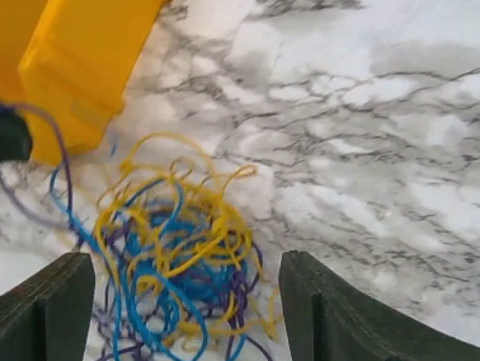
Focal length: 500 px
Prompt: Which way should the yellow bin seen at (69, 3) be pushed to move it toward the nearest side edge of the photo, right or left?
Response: left

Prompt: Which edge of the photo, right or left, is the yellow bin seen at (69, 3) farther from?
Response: right

